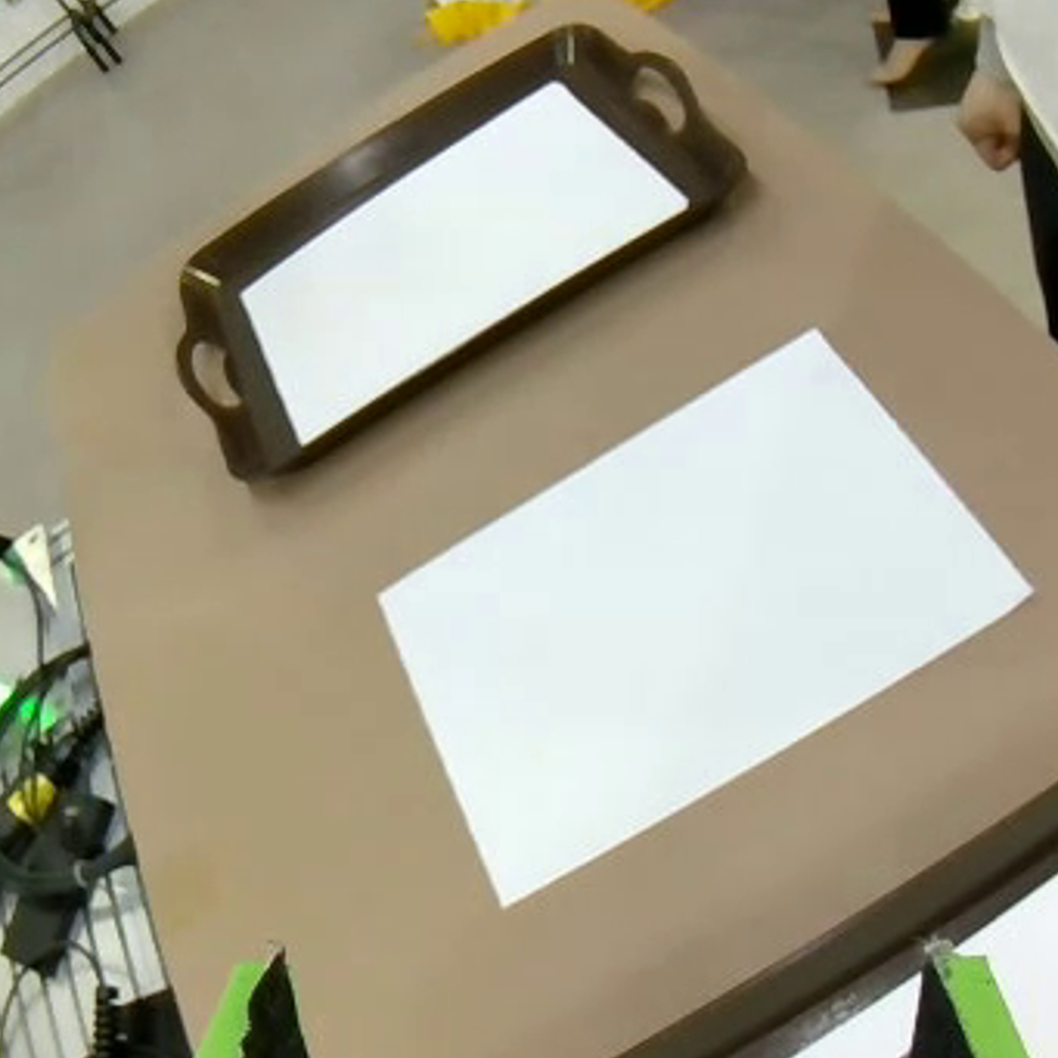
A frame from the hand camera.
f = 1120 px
Let me know the length of the paper seen at 733,578.
1. 29 centimetres
2. 48 centimetres
3. 18 centimetres
Answer:
1
